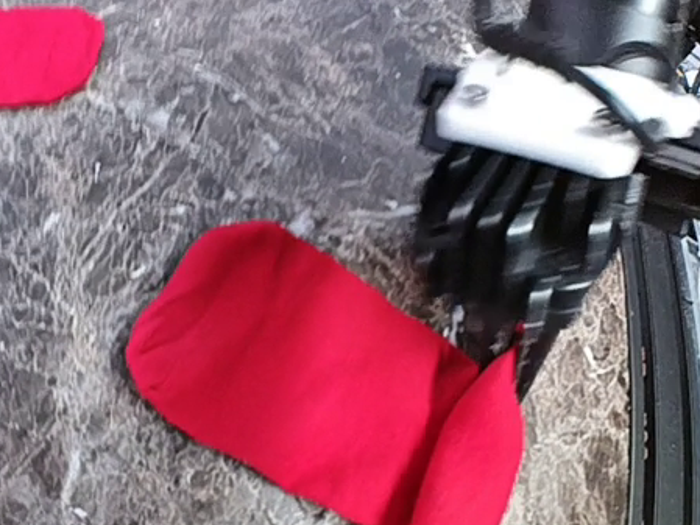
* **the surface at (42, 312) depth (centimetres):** 15.8
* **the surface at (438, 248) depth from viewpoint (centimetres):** 9.0
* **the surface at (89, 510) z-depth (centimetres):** 13.2
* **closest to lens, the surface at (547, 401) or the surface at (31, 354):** surface at (31, 354)
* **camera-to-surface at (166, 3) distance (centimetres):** 26.6
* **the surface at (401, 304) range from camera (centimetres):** 20.7
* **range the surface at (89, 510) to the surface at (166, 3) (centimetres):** 25.8
